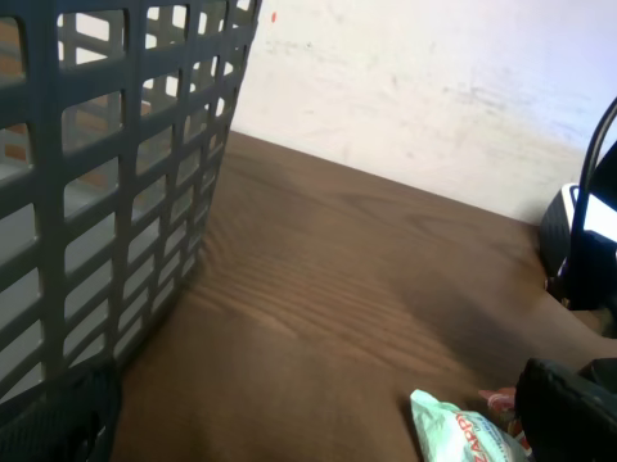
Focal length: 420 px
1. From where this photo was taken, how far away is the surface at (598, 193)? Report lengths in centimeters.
Roughly 15.5 cm.
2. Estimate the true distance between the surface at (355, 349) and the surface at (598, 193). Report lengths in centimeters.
Roughly 21.5 cm.
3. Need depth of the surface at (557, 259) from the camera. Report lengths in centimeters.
Roughly 47.0 cm.
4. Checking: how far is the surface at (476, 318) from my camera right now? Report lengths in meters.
Roughly 0.392 m.
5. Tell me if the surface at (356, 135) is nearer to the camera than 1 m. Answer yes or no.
Yes.
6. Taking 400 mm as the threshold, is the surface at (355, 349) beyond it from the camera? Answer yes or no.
No.
